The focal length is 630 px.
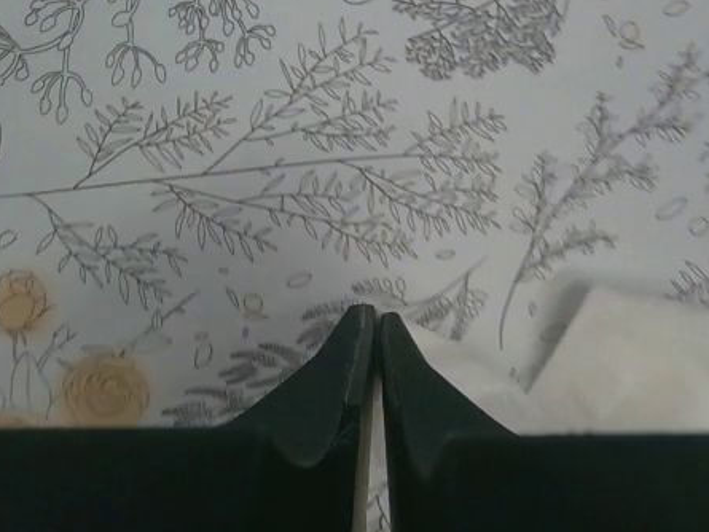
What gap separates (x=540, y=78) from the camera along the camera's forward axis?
19.2 cm

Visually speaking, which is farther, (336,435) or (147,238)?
(147,238)

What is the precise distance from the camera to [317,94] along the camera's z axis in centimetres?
19.2

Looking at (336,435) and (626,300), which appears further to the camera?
(626,300)

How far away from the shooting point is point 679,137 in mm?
195

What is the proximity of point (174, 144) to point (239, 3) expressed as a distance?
47 mm

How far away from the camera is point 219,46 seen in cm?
18.9

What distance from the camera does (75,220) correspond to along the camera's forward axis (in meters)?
0.197

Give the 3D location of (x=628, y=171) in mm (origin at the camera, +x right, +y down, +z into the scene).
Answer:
(88, -31, 196)

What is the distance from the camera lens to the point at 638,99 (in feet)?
0.633

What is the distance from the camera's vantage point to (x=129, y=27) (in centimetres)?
18.8

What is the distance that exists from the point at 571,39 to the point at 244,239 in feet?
0.394

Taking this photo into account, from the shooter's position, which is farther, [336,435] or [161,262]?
[161,262]

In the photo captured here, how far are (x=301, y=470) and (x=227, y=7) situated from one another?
6.91 inches

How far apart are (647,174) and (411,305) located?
0.087m

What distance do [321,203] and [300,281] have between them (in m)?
0.026

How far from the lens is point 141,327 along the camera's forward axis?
0.664ft

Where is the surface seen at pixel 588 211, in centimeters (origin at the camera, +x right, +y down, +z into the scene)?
(7.6, -1.8, 19.8)

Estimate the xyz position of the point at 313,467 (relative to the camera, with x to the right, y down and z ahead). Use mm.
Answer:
(-3, 13, 42)

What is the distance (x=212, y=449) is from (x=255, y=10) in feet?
0.586

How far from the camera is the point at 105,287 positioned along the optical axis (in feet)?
0.657
